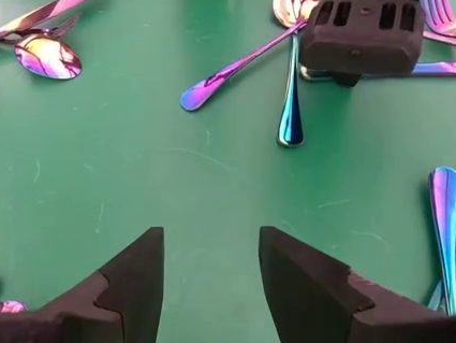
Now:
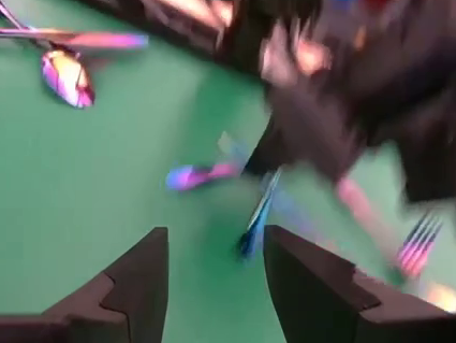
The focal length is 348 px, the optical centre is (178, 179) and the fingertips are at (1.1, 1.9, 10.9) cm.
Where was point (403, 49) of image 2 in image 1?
out of view
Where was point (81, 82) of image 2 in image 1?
[64, 56]
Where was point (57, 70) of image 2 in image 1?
[35, 55]
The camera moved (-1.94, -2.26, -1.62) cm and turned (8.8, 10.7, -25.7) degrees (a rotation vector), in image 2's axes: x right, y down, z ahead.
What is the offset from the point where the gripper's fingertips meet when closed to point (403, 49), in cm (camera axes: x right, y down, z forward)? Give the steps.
Match in image 1: out of view, so can't triangulate
Depth ≈ 18.3 cm
Right of the camera ≈ 12.0 cm
Down from the camera ≈ -6.9 cm
From the fingertips = (right, down, depth) - fingertips = (12.0, -6.9, 18.3) - (1.1, 1.9, 10.9) = (10.9, -8.8, 7.4) cm
Between the fingers? no
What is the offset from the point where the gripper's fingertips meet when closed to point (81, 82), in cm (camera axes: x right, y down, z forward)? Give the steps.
Match in image 1: (64, 56)
Lens distortion: small
Without the rotation = (64, 56) rotated by (-8.8, -10.7, 25.7) degrees = (53, 55)
Shift in x = 53 - 81 = -28 px
Pixels from centre = 53 - 178 = -125 px
Depth = (focal length · move right - pixels from centre · move ahead) / shift = (348 · (-1.94) - (-125) · (-1.62)) / (-28) = (-675.12 - 202.5) / (-28) = -877.62 / (-28) = 31.3 cm
Right of the camera = (x - centre x) · depth / focal length = (81 - 178) · 31.3 / 348 = -8.7 cm
Down from the camera = (y - centre y) · depth / focal length = (82 - 179) · 31.3 / 348 = -8.7 cm
From the fingertips = (right, down, depth) - fingertips = (-8.7, -8.7, 31.3) - (1.1, 1.9, 10.9) = (-9.8, -10.6, 20.4) cm
Between the fingers? no
